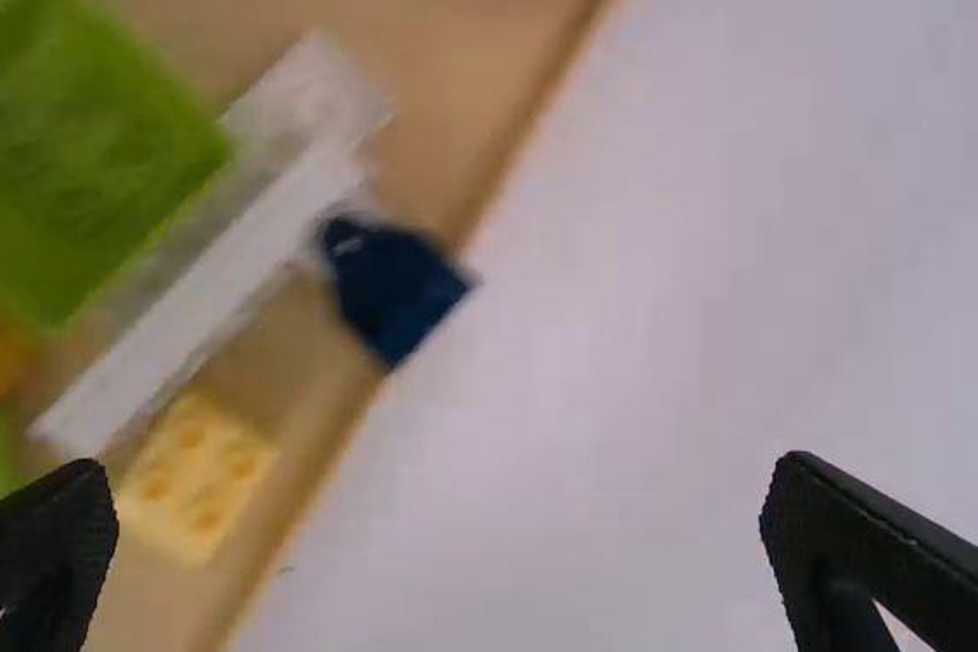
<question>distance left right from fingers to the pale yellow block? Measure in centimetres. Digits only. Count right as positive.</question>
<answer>-6.8</answer>
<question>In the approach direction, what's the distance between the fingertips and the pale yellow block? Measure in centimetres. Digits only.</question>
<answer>6.9</answer>
